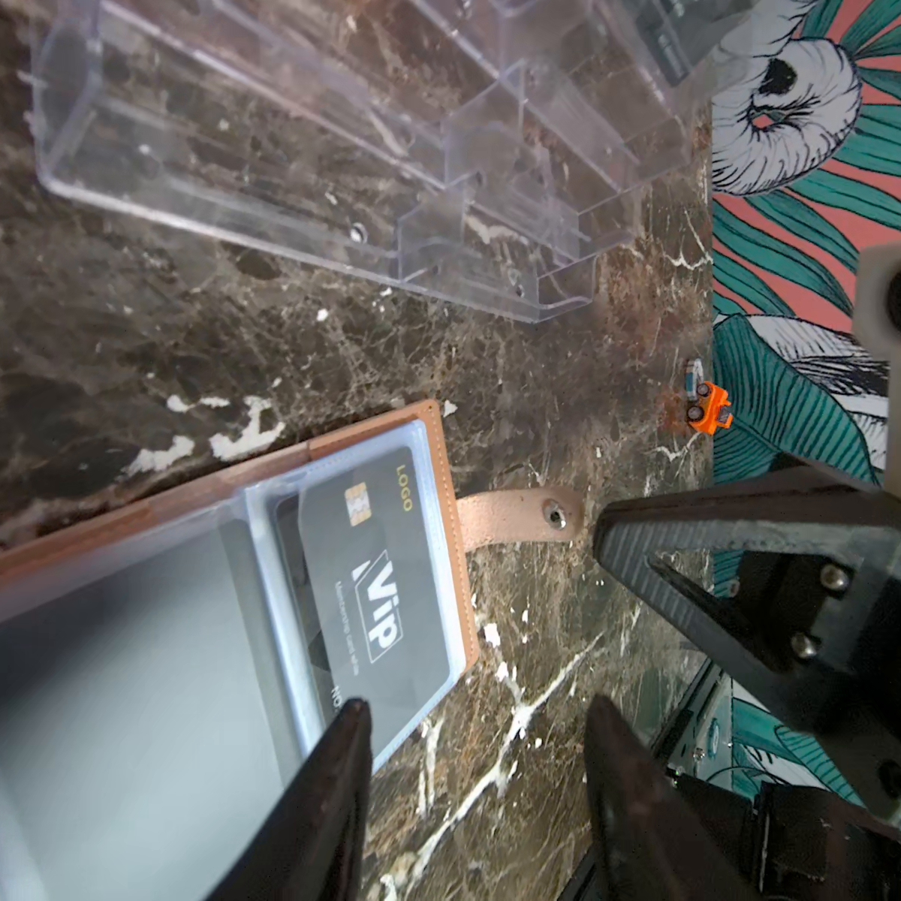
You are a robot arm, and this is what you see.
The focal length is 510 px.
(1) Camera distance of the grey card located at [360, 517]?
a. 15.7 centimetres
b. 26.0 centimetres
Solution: a
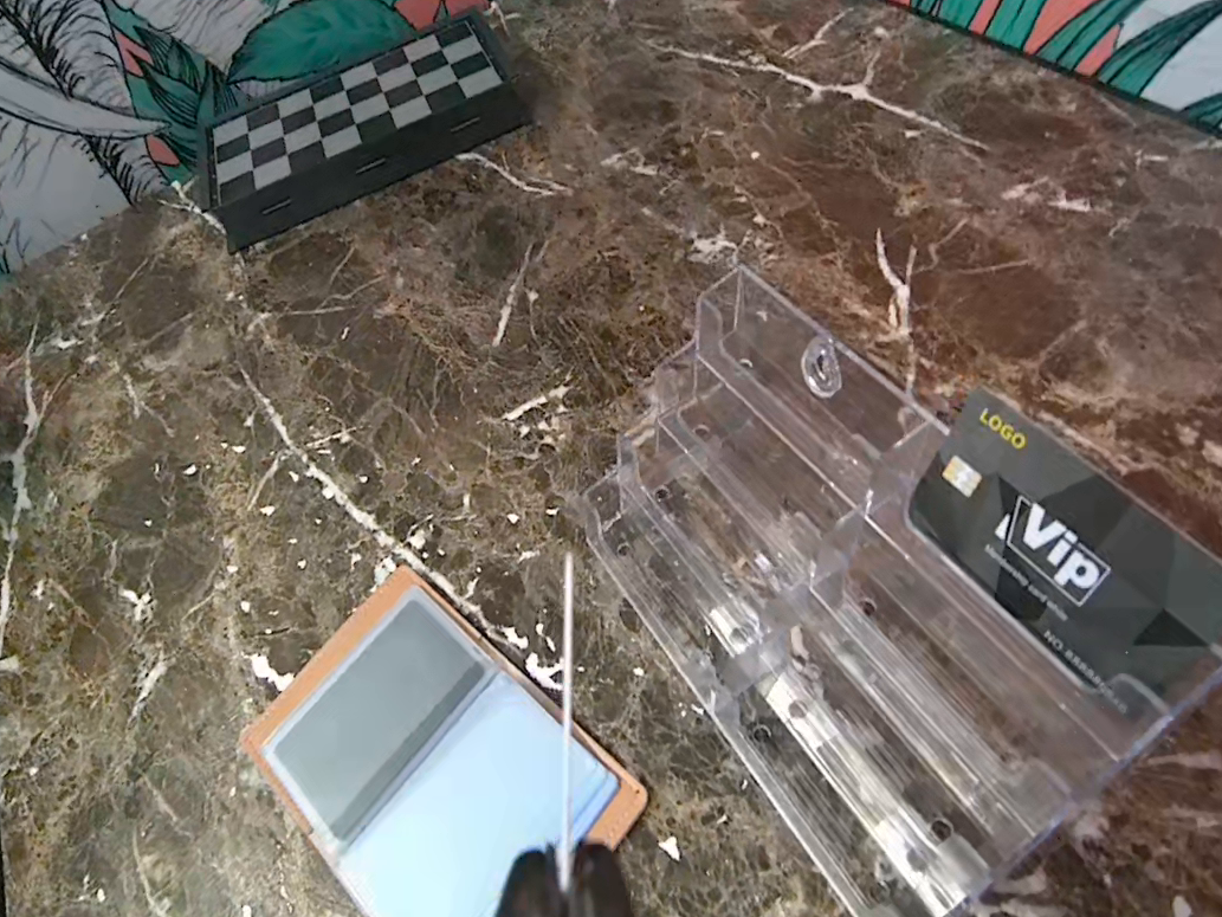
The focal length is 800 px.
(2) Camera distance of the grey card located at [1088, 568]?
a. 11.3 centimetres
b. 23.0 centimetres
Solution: b
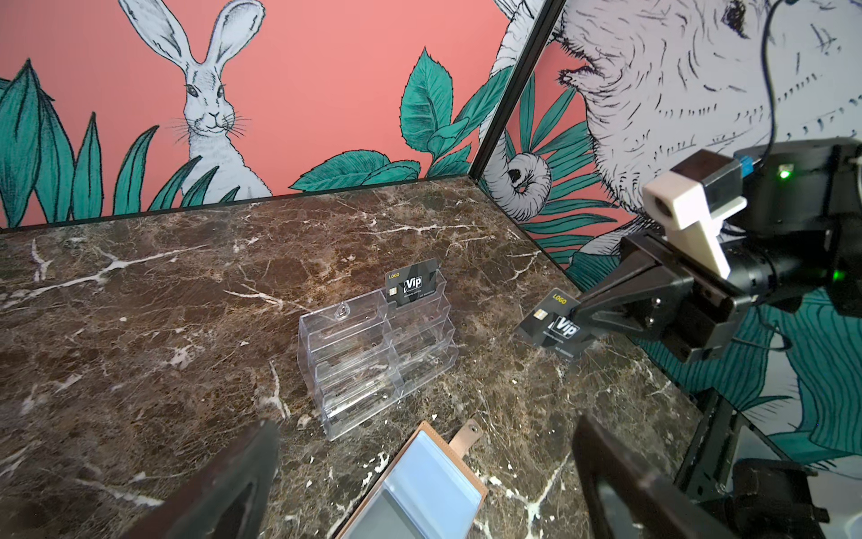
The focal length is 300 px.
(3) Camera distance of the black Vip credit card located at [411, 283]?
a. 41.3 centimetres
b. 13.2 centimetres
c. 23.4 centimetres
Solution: a
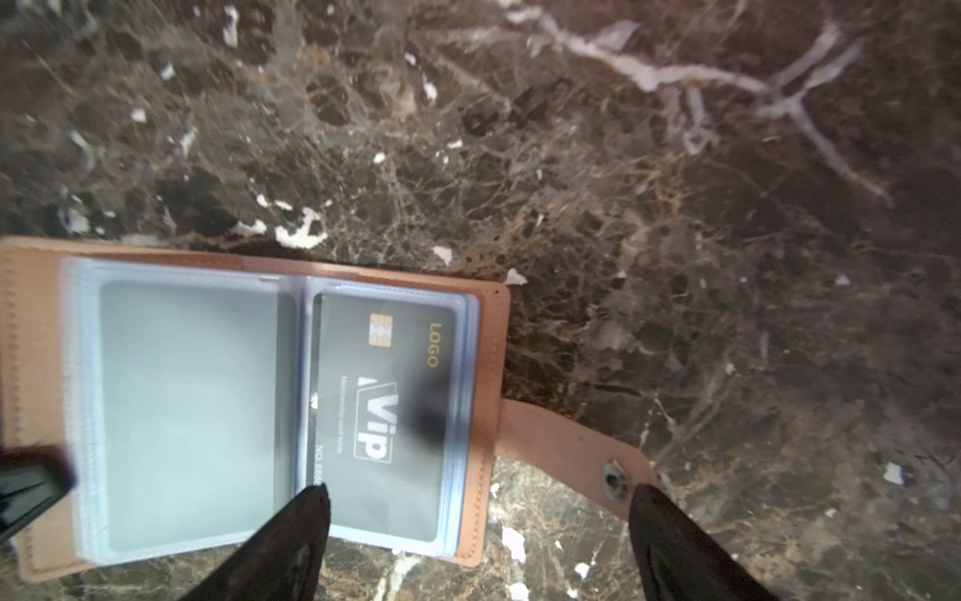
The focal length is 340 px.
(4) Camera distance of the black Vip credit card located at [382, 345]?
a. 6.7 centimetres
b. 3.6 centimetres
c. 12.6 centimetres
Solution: c
